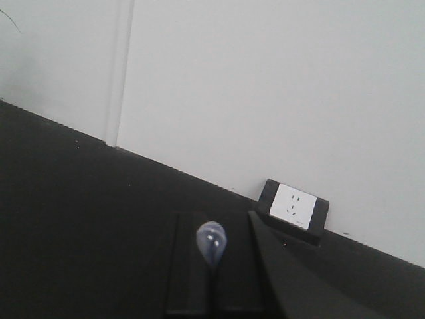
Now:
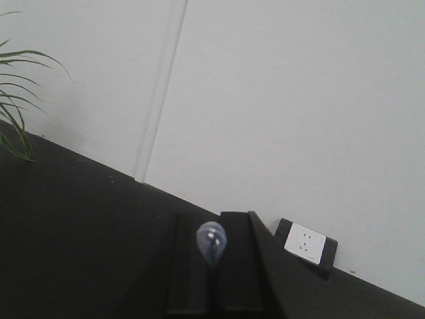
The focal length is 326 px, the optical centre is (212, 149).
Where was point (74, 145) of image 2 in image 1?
[34, 106]
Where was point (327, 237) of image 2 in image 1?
[318, 198]
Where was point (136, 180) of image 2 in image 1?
[107, 144]
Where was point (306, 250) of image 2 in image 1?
[294, 213]
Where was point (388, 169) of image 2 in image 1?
[388, 119]
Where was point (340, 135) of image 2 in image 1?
[334, 81]
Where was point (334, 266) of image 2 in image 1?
[325, 228]
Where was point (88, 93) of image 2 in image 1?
[42, 45]
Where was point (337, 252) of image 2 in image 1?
[328, 214]
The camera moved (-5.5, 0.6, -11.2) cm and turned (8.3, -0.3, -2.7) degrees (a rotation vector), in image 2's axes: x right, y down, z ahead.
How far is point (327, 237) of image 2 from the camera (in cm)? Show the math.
Same point in image 1: (318, 198)
Lens distortion: small
Without the rotation = (318, 198) rotated by (-8.3, 0.3, 2.7) degrees = (320, 253)
Shift in y = 253 - 237 = 16 px
Pixels from centre = 253 - 149 = 104 px
Depth = (focal length × move down - pixels from centre × move ahead) / shift = (326 × 0.6 - 104 × (-11.2)) / 16 = (195.6 - (-1164.8)) / 16 = 1360.4 / 16 = 85.0 cm
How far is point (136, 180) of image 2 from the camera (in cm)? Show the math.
Same point in image 1: (107, 144)
Lens distortion: small
Without the rotation = (107, 144) rotated by (-8.3, 0.3, 2.7) degrees = (107, 186)
Shift in x = 107 - 136 = -29 px
Pixels from centre = 107 - 212 = -105 px
Depth = (focal length × move right - pixels from centre × move ahead) / shift = (326 × (-5.5) - (-105) × (-11.2)) / (-29) = (-1793 - 1176) / (-29) = -2969 / (-29) = 102.4 cm
